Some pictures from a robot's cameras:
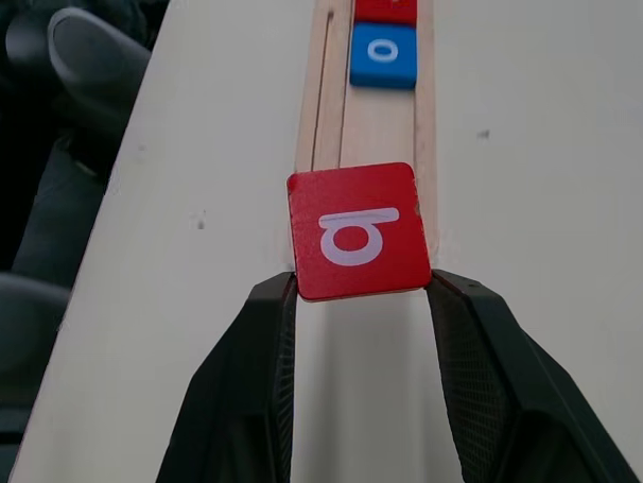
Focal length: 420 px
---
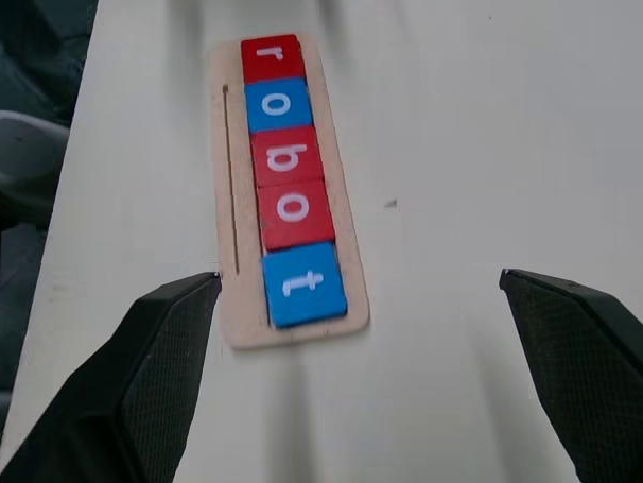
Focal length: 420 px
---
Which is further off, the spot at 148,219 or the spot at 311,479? The spot at 148,219, I'd say.
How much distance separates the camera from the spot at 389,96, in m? About 0.229 m.
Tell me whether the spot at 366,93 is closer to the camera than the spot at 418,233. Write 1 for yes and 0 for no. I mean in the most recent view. 0
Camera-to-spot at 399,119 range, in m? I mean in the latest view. Estimated at 0.223 m.
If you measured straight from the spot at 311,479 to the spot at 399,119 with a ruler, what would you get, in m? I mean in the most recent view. Roughly 0.175 m.
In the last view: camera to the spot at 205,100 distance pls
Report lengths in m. 0.232 m from the camera.
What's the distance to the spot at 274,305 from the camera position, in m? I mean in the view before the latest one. About 0.080 m from the camera.
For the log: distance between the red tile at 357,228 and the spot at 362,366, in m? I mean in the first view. approx 0.081 m
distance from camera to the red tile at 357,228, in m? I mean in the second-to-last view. Maybe 0.100 m.
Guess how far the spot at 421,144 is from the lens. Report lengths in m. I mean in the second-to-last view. 0.189 m from the camera.
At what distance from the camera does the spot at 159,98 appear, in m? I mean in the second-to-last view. Looks like 0.209 m.
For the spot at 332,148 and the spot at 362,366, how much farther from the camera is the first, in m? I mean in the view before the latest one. It's 0.029 m deeper.
